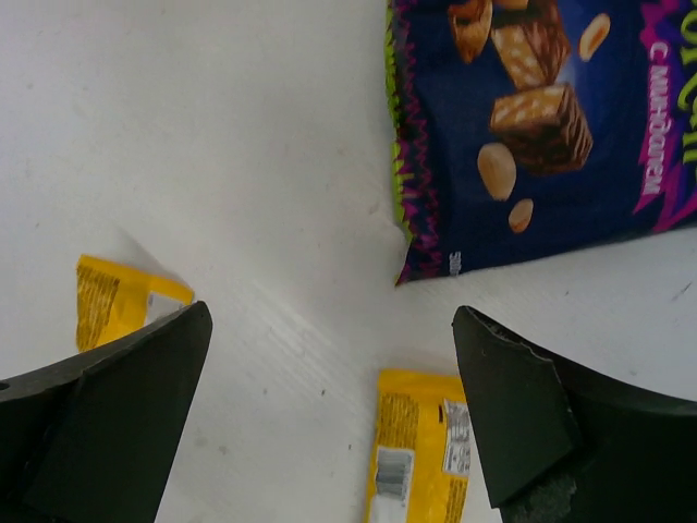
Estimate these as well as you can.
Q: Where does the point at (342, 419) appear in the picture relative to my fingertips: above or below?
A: The point at (342, 419) appears below the fingertips in the picture.
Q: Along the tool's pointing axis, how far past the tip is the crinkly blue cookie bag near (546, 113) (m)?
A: 0.091 m in the pointing direction.
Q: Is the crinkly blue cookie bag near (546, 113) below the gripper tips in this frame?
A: No.
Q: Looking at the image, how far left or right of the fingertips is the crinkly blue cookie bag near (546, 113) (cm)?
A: About 9.4 cm to the right.
